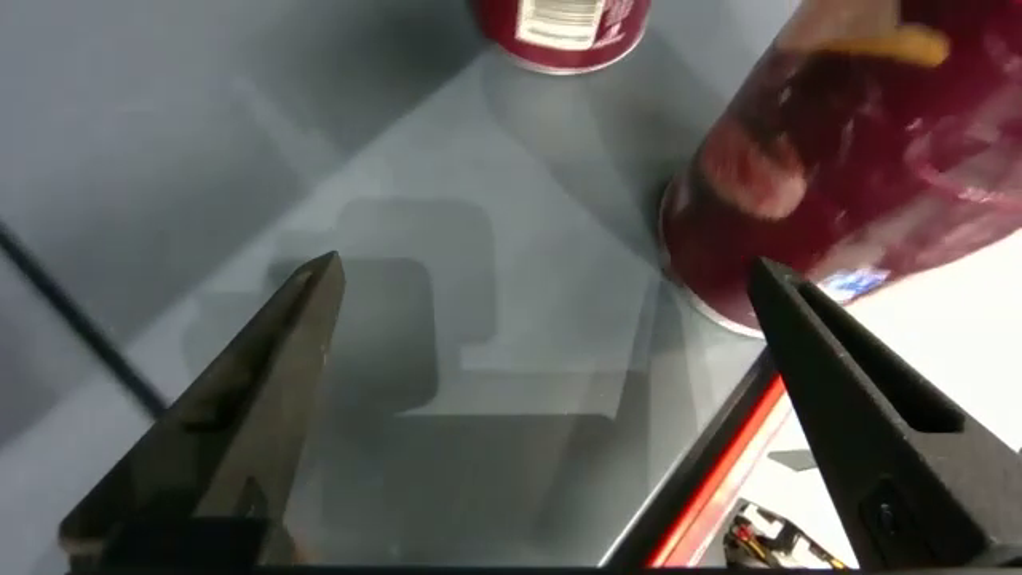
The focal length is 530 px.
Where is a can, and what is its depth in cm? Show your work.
Pixel: (566, 37)
Opposite edges: (489, 37), (641, 37)
Size in pixels = 641 - 489 = 152 px
Real size ≈ 5.4 cm
Depth = focal length * real size / size in pixels = 530 * 5.4 / 152 = 18.8 cm
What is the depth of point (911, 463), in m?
0.076
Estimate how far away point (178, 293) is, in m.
0.157
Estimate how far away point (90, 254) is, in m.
0.160
